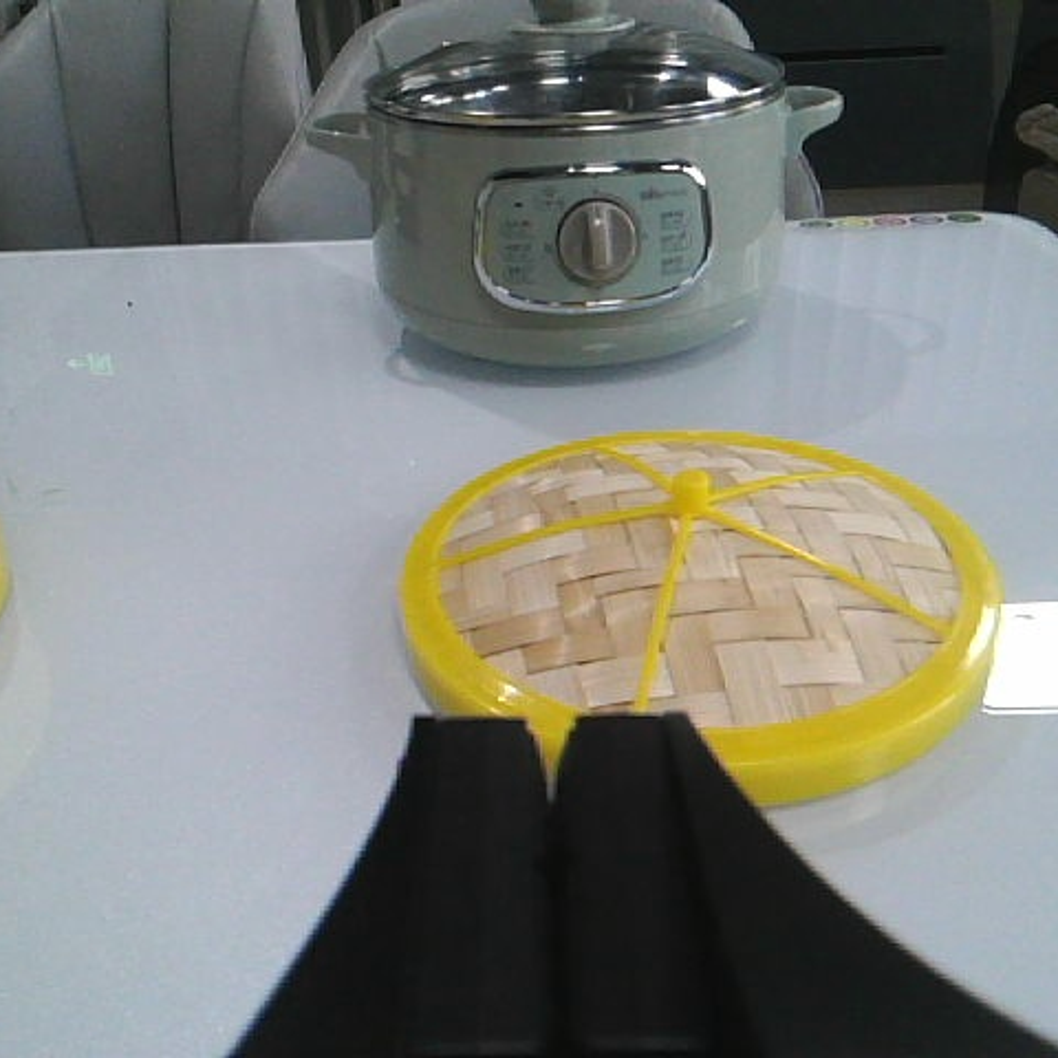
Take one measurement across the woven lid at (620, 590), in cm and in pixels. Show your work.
Real span ≈ 21.0 cm
Endpoints: (414, 549), (989, 664)
Span in the image = √((989 − 414)² + (664 − 549)²) = 586 px
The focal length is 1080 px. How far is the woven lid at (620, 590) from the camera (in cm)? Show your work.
Depth = focal length × real span / span in the image = 1080 × 21.0 / 586 = 38.7 cm
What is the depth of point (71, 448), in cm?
55.9
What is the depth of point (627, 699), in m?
0.340
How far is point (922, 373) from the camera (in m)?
0.602
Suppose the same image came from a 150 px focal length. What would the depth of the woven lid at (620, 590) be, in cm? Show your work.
Depth = focal length × real span / span in the image = 150 × 21.0 / 586 = 5.4 cm
